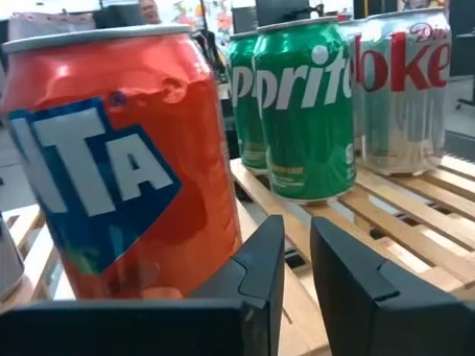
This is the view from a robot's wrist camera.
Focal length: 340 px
To grasp the Coke can at (403, 42), what opening width is needed?
[A] 2 centimetres
[B] 1 centimetre
[C] 6 centimetres
[D] 3 centimetres
Answer:
[C]
From the image, estimate how long the Sprite can at (301, 54) really is.
[A] 12 centimetres
[B] 3 centimetres
[C] 6 centimetres
Answer:
[A]
The Coke can at (403, 42) and the red can at (111, 112): which one is nearer to the camera?
[A] the Coke can
[B] the red can
Answer:
[B]
